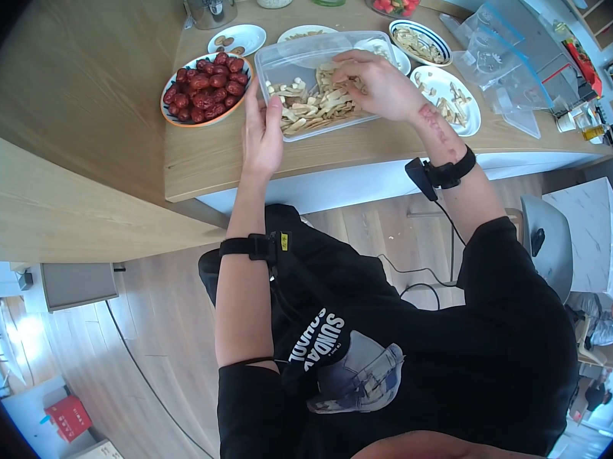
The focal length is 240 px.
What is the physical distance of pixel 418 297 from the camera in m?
1.129

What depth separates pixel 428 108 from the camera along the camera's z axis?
242mm

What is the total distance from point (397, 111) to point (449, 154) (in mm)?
90

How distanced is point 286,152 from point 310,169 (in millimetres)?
52

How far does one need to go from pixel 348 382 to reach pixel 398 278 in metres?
1.028

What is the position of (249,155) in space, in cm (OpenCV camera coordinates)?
(-8.3, -10.6, 32.0)

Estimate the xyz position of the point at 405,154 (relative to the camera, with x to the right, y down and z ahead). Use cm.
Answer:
(18.1, -13.8, 39.3)

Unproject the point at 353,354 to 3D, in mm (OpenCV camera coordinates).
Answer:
(70, 194, 323)

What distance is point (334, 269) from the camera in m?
0.477

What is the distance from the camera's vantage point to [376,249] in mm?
1229

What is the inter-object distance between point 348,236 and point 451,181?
0.960 meters

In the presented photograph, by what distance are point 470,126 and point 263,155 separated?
43.6 cm

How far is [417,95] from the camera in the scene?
0.794 feet

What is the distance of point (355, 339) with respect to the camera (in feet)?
1.083

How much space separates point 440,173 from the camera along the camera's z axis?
282 mm

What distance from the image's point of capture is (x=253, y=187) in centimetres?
31.5

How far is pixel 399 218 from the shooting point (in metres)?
1.245
